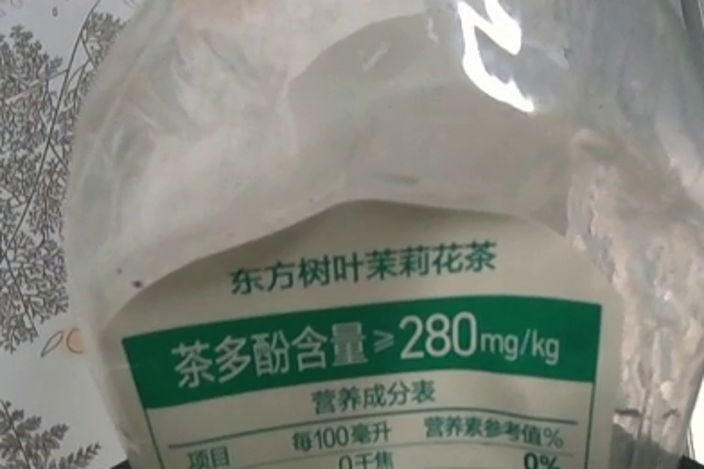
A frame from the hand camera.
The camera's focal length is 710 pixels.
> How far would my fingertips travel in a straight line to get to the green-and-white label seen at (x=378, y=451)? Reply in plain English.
Straight-line range from the fingertips to the green-and-white label seen at (x=378, y=451): 3.2 inches.
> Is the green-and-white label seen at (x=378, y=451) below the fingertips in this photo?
Yes.
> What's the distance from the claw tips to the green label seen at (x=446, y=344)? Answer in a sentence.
Measured from the fingertips, the green label seen at (x=446, y=344) is 3.3 inches away.
